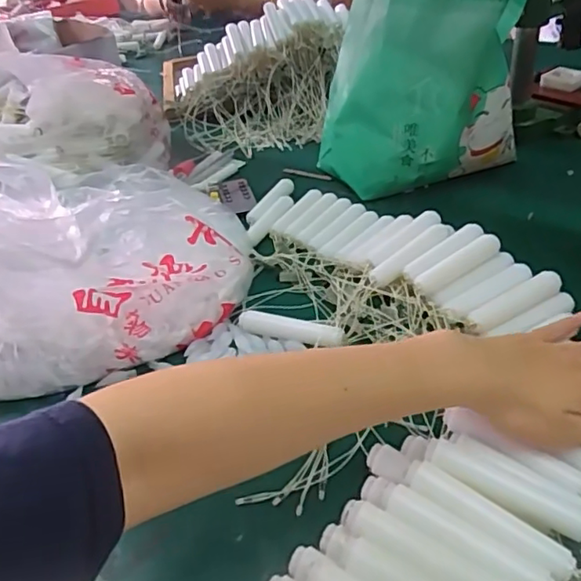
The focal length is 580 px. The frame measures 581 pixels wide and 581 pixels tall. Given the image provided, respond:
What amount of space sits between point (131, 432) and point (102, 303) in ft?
0.717

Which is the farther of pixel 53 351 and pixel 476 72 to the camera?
pixel 476 72

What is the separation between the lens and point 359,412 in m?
0.335

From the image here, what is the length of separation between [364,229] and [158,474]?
0.389 meters

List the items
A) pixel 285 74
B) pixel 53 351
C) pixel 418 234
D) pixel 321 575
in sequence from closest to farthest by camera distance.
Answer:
pixel 321 575 < pixel 53 351 < pixel 418 234 < pixel 285 74

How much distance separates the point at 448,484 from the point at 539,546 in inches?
2.04

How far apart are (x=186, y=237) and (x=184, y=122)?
0.484 m

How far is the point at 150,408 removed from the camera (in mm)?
285

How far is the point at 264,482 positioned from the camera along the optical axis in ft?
1.296

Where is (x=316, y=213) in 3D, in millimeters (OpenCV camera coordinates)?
(29, -88, 651)

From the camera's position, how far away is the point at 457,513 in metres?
0.341

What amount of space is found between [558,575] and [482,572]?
37mm

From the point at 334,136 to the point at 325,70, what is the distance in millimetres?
277

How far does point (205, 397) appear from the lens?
0.301 metres

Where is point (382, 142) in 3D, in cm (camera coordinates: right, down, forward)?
(10.4, -16.9, 64.8)

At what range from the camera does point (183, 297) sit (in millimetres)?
508

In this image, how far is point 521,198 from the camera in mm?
656

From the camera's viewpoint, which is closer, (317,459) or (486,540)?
(486,540)

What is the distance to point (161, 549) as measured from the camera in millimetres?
370

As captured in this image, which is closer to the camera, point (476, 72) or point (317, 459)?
point (317, 459)

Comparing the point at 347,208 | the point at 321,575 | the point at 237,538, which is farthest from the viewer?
the point at 347,208

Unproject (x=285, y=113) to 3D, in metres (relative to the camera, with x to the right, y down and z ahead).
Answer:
(-0.009, -0.283, 0.899)

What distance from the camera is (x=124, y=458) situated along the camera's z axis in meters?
0.273
